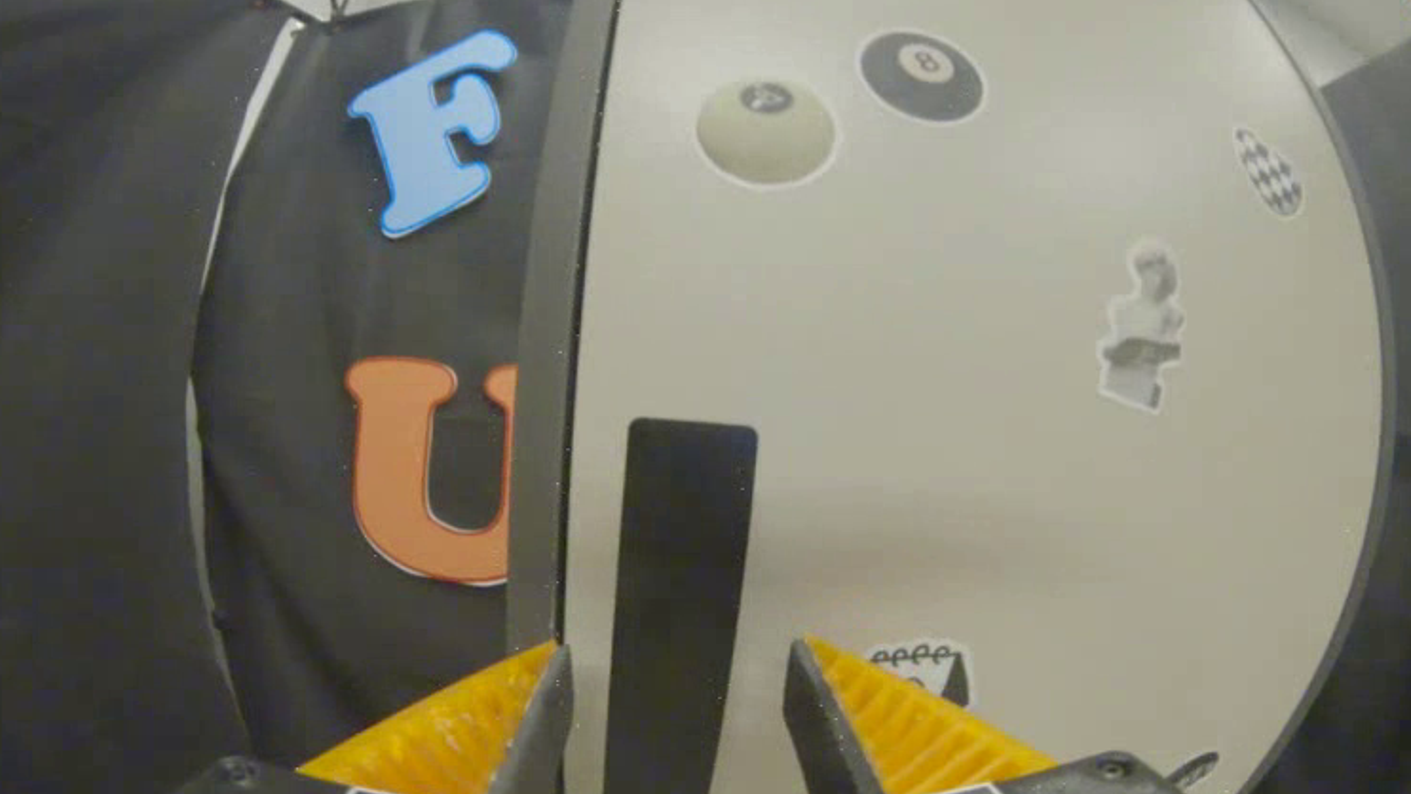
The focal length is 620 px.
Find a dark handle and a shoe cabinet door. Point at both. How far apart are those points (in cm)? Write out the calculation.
Dark handle: at (677, 629), depth ≈ 16.2 cm
Shoe cabinet door: at (1039, 513), depth ≈ 15.3 cm
Gap across the image ≈ 10.9 cm
Depth gap = 16.2 - 15.3 = 0.9 cm
Total distance = √(gap across the image² + depth gap²) = √(10.9² + 0.9²) = 10.9 cm
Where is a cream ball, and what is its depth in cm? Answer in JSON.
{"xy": [766, 130], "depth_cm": 16.0}
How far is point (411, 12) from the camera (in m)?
0.764
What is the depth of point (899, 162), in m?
0.158
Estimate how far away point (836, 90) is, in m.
0.159
